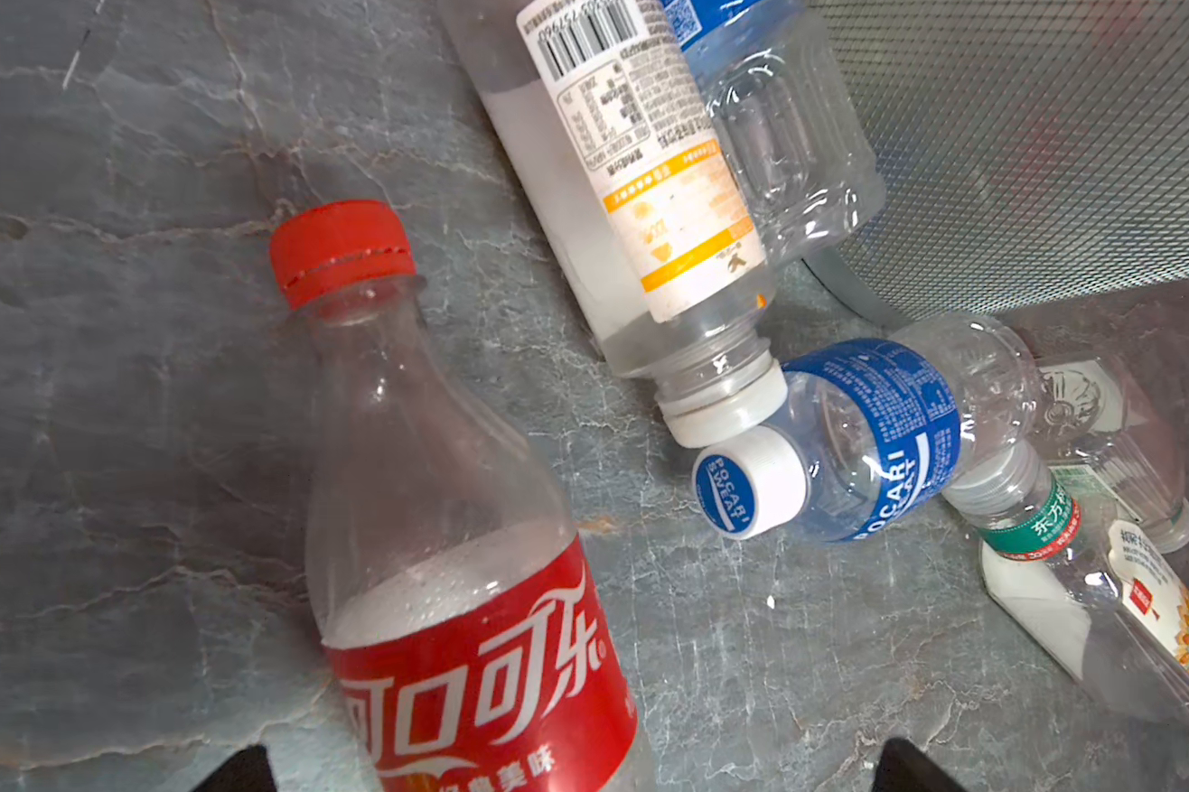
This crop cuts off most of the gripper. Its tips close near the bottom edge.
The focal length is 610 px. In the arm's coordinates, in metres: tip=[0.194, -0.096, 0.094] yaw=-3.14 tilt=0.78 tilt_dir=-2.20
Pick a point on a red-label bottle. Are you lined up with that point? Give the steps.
Red-label bottle: pixel (463, 643)
Going straight down, the gripper lands at: (487, 726)
Gap right in the picture: about -0.005 m
Gap up in the picture: about 0.015 m
Picture right, in the arm's axes = (cos(yaw), sin(yaw)) = (cos(-3.14), sin(-3.14)) = (-1.000, -0.002)
Picture up, in the arm's axes = (-sin(yaw), cos(yaw)) = (0.002, -1.000)
Move = gap right * picture right + gap up * picture up = -0.005 * (-1.000, -0.002) + 0.015 * (0.002, -1.000) = (0.005, -0.015) m
Target = tip + move = (0.194, -0.096) + (0.005, -0.015) = (0.199, -0.111) m
Distance to move = sqrt(0.005^2 + (-0.015)^2) = 0.016 m
Lined up (within 0.02 m)? 0.016 < 0.02, so yes
